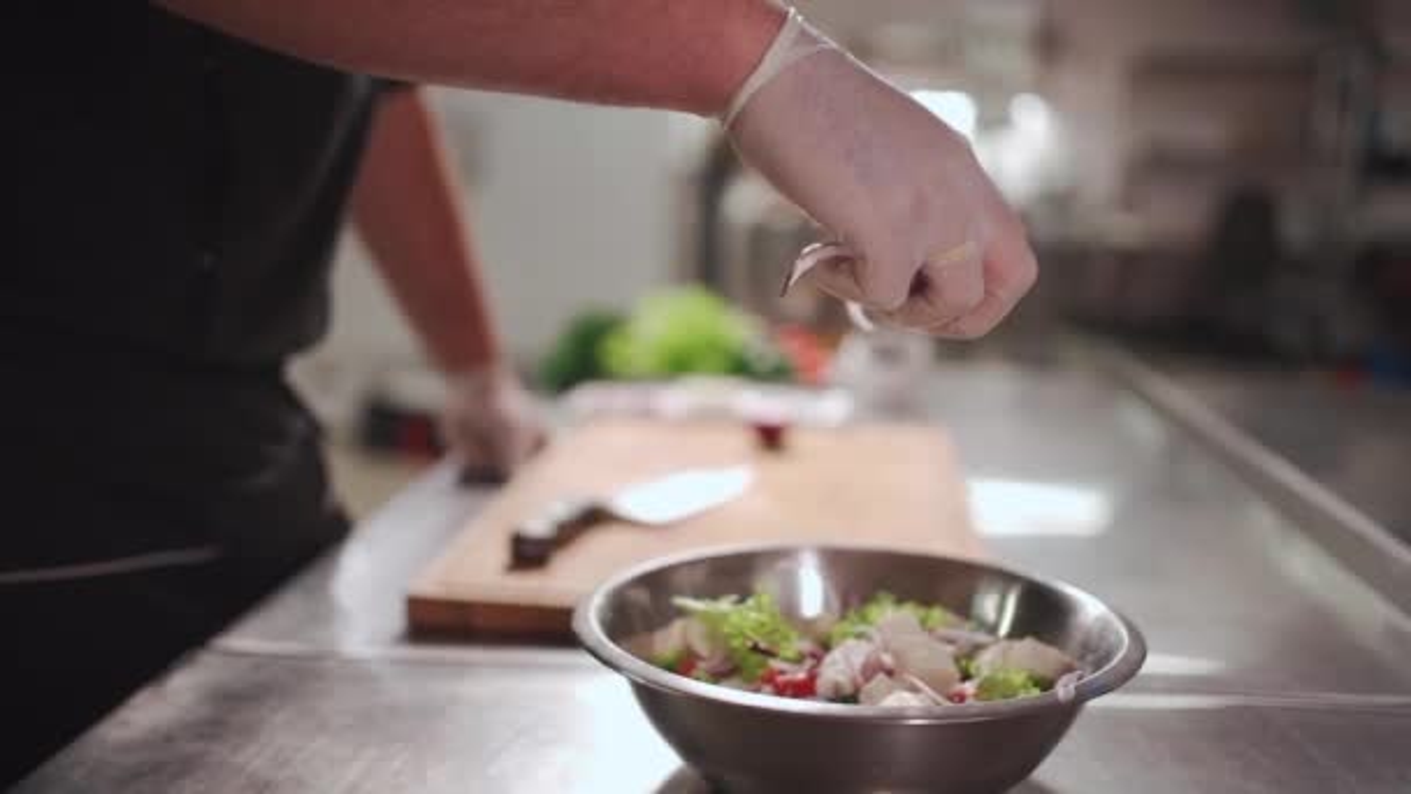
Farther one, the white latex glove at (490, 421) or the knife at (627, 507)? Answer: white latex glove
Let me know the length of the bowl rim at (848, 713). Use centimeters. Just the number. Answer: 28
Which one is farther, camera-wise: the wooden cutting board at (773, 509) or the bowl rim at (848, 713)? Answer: wooden cutting board
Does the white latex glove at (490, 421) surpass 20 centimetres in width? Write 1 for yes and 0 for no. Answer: 0
